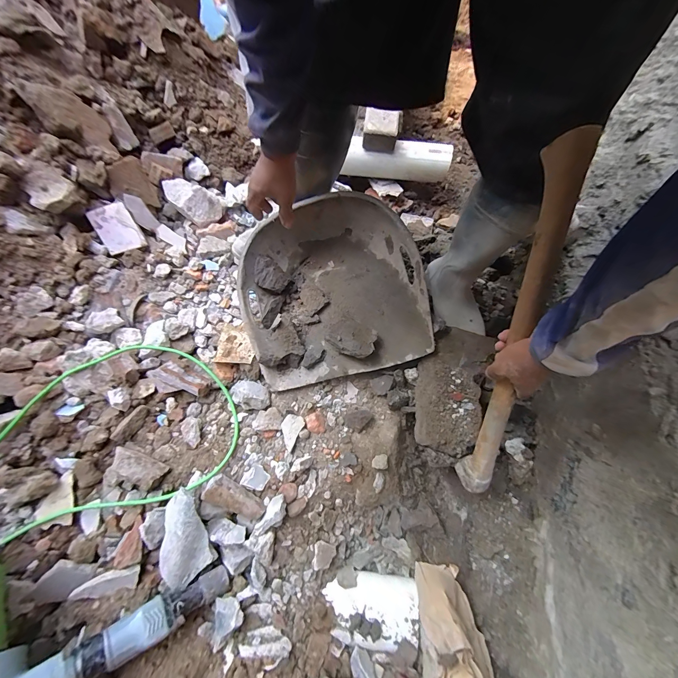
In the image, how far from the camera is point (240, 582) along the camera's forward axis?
1.813ft

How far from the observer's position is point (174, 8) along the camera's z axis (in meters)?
0.977

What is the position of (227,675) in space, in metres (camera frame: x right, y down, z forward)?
(-0.174, 0.525, 0.489)

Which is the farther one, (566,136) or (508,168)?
(508,168)

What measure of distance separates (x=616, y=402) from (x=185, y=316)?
0.848 metres

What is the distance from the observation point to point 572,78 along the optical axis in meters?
0.357

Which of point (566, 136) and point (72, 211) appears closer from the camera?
point (566, 136)

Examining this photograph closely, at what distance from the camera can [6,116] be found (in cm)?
72.6

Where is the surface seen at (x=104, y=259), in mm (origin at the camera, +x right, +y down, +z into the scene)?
(-557, -188, 746)

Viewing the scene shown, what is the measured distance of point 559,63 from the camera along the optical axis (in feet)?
1.175

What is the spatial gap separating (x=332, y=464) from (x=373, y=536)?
186 mm

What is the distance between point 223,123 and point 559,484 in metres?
1.308

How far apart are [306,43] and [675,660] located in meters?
0.817

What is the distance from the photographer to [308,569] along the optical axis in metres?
0.587

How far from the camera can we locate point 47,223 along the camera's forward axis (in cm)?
71.4

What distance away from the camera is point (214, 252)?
0.830m

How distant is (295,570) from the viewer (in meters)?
0.581

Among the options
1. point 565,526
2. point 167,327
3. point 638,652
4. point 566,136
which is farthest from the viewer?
point 167,327

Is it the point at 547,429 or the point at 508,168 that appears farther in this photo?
the point at 547,429

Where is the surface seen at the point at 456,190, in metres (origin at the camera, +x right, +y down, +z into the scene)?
(0.439, -0.555, 1.175)

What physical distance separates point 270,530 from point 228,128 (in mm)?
1139

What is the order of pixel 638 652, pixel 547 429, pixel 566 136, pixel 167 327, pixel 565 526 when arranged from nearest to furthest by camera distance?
pixel 566 136 < pixel 638 652 < pixel 565 526 < pixel 547 429 < pixel 167 327

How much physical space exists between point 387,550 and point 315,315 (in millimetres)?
525
